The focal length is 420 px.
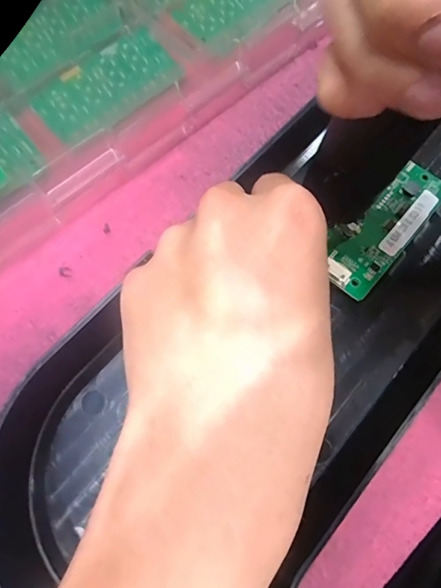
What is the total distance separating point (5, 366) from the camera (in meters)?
0.220

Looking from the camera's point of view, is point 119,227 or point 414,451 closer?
point 414,451

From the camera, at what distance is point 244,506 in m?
0.104

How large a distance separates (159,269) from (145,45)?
0.701 feet

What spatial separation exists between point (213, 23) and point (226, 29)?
0.010m

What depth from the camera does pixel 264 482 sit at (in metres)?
0.106

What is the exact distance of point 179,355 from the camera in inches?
4.68

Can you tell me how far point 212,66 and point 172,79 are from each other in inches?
1.18

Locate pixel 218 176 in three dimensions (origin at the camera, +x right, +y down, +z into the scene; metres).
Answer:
(-0.001, -0.073, 0.261)

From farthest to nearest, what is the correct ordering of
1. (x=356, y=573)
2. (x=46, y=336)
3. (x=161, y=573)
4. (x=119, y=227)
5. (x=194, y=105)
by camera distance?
1. (x=194, y=105)
2. (x=119, y=227)
3. (x=46, y=336)
4. (x=356, y=573)
5. (x=161, y=573)

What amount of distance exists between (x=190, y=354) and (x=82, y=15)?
29.4 centimetres

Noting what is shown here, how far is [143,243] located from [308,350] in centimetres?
15.0

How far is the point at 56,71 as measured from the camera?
27.7cm

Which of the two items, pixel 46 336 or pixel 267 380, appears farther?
pixel 46 336

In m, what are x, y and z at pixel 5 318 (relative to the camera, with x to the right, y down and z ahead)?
(-0.117, 0.013, 0.229)

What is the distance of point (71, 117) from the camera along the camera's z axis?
0.877ft

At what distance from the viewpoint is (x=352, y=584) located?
0.619 ft

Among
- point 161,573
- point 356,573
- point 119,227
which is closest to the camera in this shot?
point 161,573

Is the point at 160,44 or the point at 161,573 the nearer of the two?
the point at 161,573

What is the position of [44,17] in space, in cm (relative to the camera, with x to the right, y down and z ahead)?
(-12.3, -19.4, 29.5)

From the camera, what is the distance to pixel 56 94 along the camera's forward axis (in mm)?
270

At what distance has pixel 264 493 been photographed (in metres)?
0.106

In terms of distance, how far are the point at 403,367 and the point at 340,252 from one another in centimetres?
6.9
